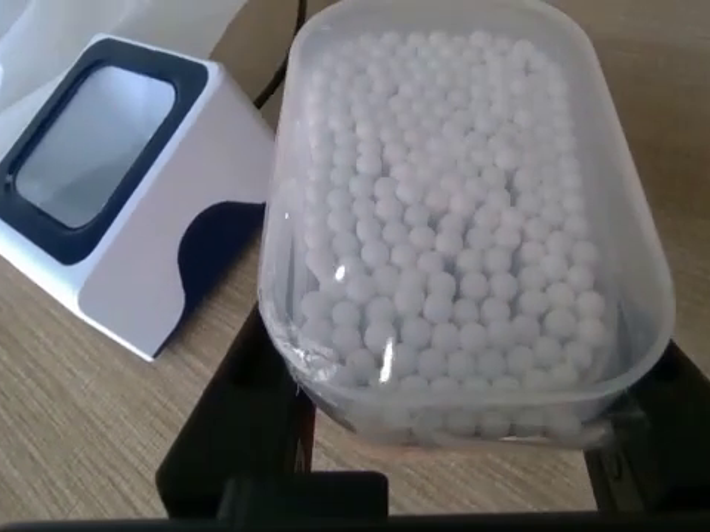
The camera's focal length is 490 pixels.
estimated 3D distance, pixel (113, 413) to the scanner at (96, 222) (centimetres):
8.2
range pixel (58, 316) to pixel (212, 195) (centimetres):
11.6
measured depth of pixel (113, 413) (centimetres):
20.9
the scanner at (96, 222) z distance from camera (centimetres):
18.4
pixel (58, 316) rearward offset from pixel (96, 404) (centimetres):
3.7
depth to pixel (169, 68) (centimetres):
20.3
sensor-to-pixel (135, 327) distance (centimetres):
19.8
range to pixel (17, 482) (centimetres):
20.5
